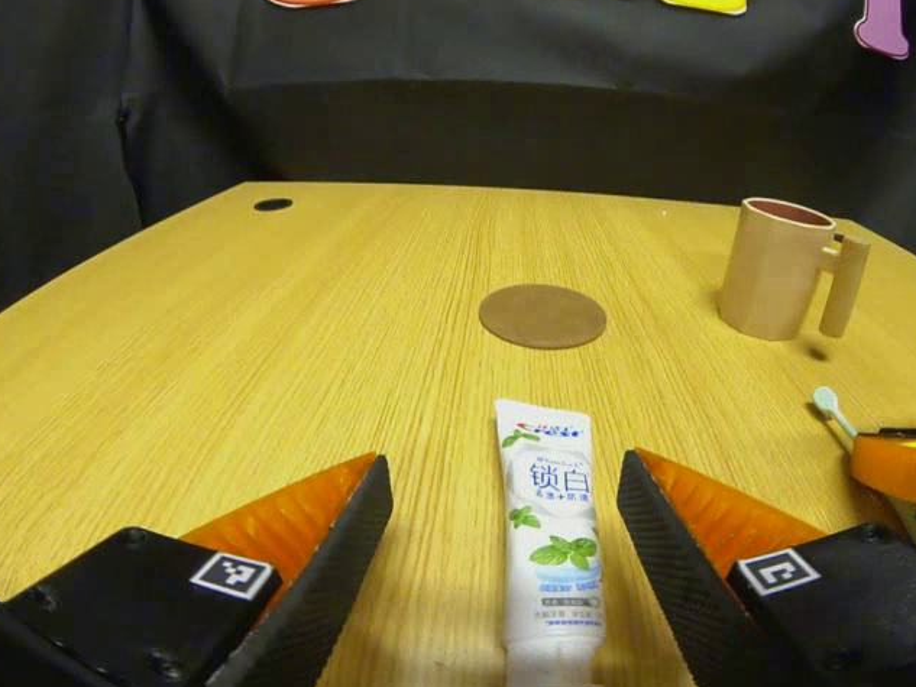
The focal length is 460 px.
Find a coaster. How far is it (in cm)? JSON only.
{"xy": [549, 318], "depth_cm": 32.9}
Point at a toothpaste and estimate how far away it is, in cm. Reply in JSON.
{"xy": [554, 557], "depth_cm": 12.9}
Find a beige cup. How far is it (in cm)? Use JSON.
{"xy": [793, 246], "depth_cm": 27.3}
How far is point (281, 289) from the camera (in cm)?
34.3
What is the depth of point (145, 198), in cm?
59.9
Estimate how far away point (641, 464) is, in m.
0.13
